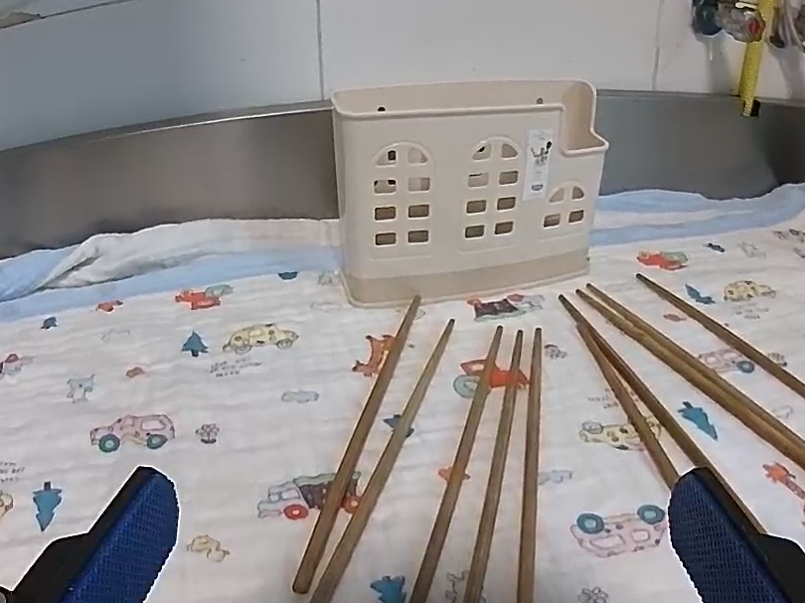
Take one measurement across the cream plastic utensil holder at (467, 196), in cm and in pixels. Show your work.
Physical size ≈ 15.6 cm
Edge pixels: (466, 82), (478, 292)
Size in the image = √((478 − 466)² + (292 − 82)²) = 210 px
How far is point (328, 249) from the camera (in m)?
0.500
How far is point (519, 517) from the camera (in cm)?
28.5
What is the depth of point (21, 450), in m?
0.302
